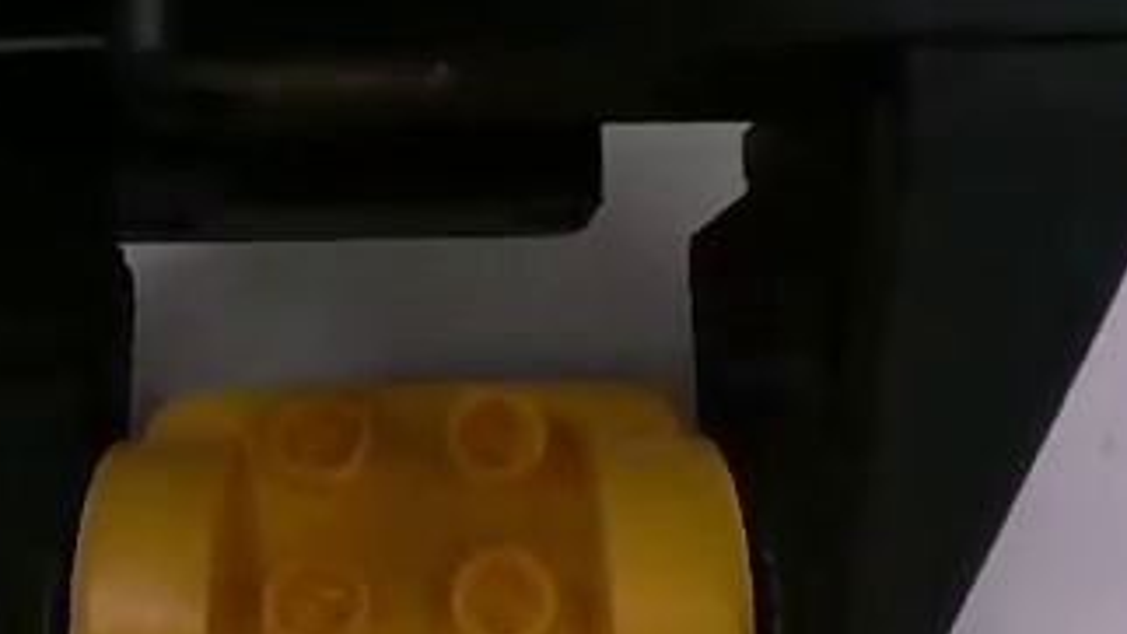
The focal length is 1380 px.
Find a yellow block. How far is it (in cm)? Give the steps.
Position in the image: (435, 558)
Edge pixels: (74, 607), (746, 600)
Apparent size = sqrt((746 - 74)^2 + (607 - 600)^2) = 672 px
Physical size: about 5.0 cm
Distance from the camera = focal length * physical size / apparent size = 1380 * 5.0 / 672 = 10.3 cm
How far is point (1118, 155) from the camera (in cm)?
8.7
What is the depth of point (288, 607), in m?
0.108
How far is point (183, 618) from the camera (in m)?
0.101
